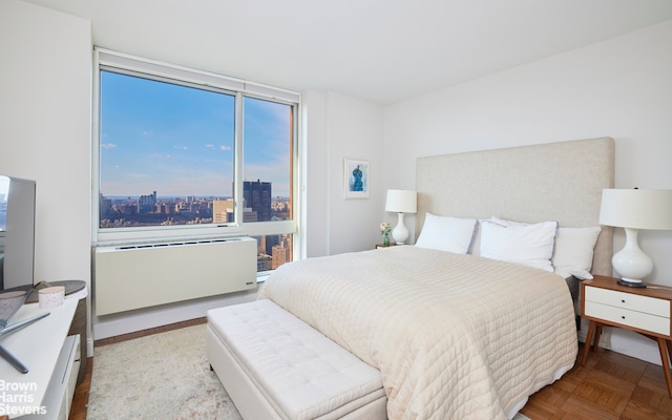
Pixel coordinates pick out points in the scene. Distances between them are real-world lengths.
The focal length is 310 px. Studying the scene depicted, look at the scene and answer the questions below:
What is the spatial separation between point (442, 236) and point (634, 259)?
1460mm

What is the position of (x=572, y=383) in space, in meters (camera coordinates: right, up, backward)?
(1.57, -1.15, -2.06)

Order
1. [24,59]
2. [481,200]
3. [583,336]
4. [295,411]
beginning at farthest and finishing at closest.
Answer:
1. [481,200]
2. [583,336]
3. [24,59]
4. [295,411]

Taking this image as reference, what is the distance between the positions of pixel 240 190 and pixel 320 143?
3.86 feet

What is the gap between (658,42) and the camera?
7.67 feet

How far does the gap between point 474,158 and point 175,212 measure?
130 inches

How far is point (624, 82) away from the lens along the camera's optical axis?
98.1 inches

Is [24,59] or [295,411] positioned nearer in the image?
[295,411]

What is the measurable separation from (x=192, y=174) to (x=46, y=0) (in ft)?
5.72

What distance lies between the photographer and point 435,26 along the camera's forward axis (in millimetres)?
2422

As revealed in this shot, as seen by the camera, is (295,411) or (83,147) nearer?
(295,411)

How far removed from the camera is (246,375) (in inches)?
62.7

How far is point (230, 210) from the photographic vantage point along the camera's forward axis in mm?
3709

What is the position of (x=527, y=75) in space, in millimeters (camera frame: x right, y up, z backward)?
(1878, 1322, -3045)

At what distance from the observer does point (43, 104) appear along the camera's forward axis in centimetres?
223

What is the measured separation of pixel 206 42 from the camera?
270 centimetres

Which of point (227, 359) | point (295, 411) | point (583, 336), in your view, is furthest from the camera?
point (583, 336)

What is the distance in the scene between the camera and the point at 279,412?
1.29 m

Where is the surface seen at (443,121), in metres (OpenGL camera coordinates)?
(1.31, 1.08, -3.78)

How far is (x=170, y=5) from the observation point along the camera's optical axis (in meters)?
2.17

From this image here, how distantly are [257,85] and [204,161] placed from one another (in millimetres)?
1088

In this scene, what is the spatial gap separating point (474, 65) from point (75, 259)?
154 inches

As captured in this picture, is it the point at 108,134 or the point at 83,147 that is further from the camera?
the point at 108,134
